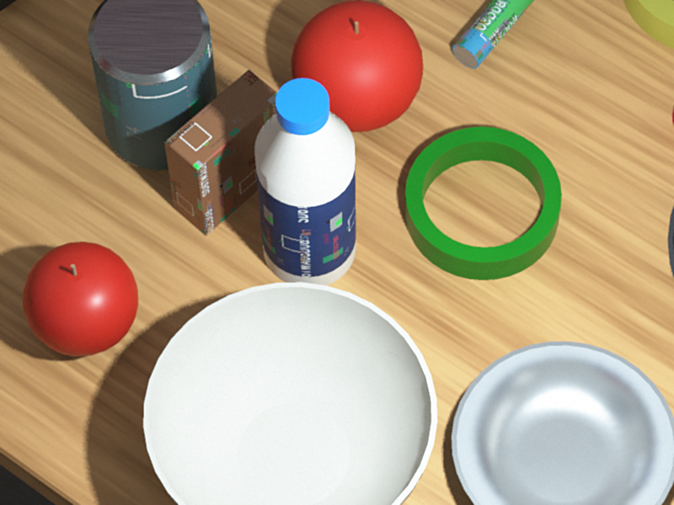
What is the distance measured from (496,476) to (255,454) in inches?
5.66

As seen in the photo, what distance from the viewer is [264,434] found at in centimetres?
140.5

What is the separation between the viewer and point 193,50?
1.410 meters

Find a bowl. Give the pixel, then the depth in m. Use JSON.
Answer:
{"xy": [564, 430], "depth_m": 1.404}

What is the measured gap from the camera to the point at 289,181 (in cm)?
134.8

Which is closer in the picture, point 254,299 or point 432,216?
point 254,299

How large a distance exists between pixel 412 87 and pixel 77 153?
22.0cm

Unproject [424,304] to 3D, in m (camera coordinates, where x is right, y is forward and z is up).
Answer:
(0.054, 1.450, -0.032)

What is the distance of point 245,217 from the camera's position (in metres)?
1.481

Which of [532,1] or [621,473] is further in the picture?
[532,1]

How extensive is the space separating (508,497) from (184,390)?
0.201m

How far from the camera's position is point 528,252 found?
1442mm

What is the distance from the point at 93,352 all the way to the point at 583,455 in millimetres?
299

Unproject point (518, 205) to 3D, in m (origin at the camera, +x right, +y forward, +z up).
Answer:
(0.115, 1.482, 0.030)

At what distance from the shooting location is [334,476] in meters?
1.392

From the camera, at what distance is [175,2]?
142.6cm

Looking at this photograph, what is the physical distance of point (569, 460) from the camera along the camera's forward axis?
139.5cm

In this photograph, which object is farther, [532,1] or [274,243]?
[532,1]
